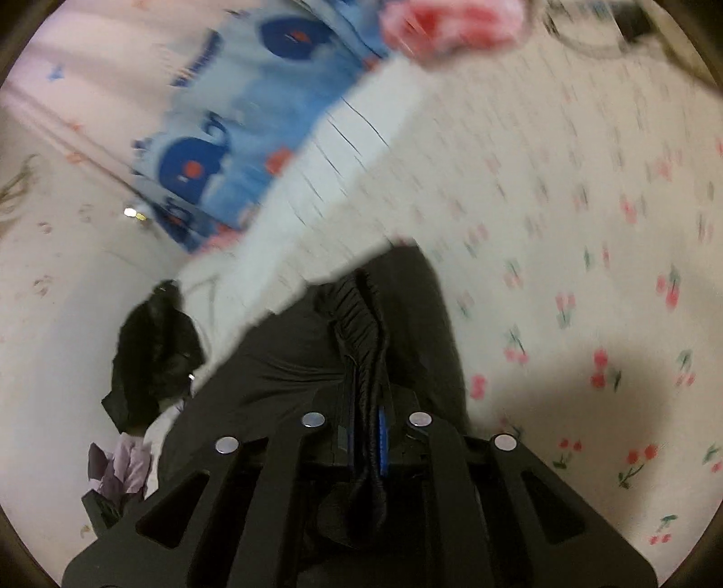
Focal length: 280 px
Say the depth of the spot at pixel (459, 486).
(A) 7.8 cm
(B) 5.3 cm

B

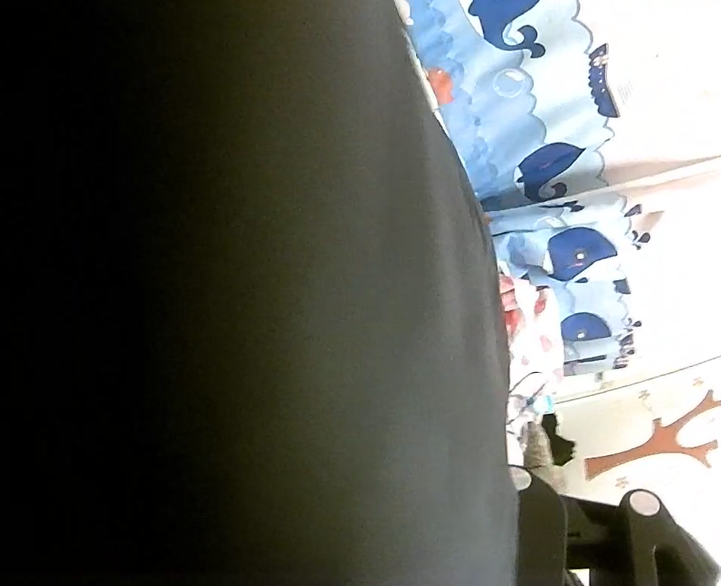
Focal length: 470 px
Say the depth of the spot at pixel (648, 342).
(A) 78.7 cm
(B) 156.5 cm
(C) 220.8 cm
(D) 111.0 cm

B

